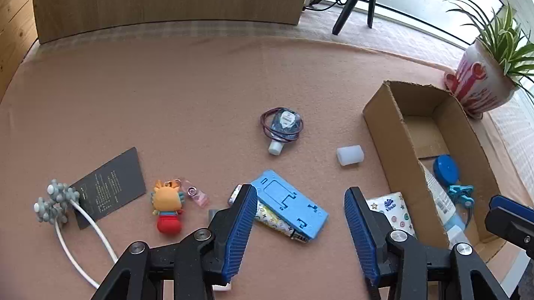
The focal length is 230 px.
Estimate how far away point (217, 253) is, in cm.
6.7
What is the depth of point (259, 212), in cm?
19.6
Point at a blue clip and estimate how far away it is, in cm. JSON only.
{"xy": [281, 197], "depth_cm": 21.0}
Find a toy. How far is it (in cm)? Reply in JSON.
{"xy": [167, 197], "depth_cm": 16.9}
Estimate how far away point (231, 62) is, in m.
0.301
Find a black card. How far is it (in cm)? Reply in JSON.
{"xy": [117, 182], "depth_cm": 16.9}
